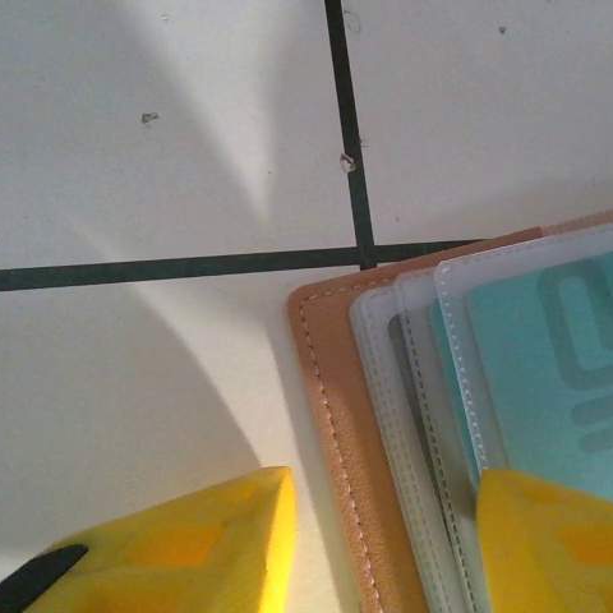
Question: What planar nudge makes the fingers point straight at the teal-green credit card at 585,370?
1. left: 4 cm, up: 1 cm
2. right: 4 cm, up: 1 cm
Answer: 2

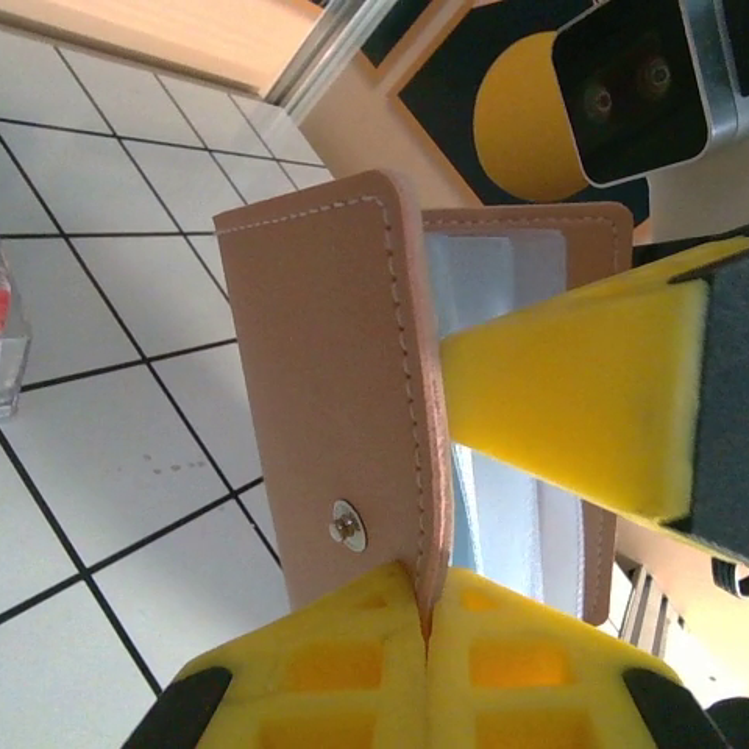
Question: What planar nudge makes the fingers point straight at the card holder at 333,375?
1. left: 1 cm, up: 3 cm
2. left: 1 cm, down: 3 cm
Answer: 1

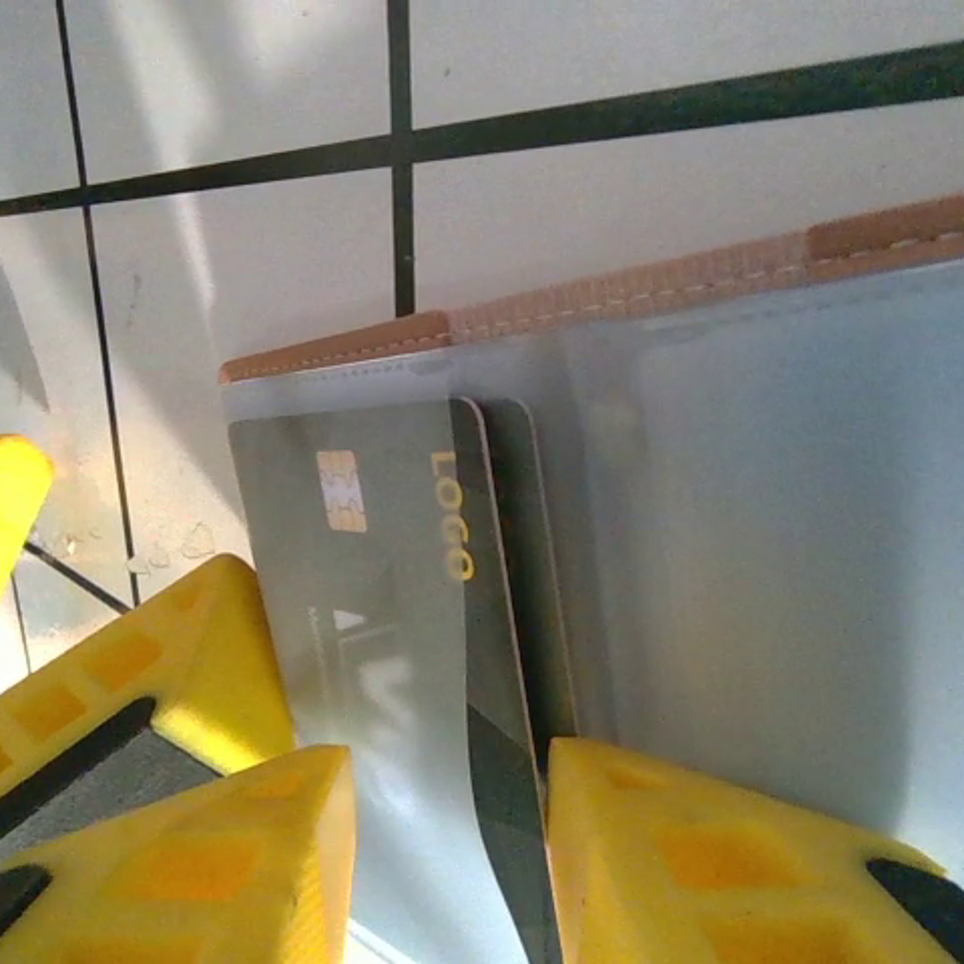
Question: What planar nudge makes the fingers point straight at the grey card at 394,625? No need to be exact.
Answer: left: 1 cm, up: 1 cm

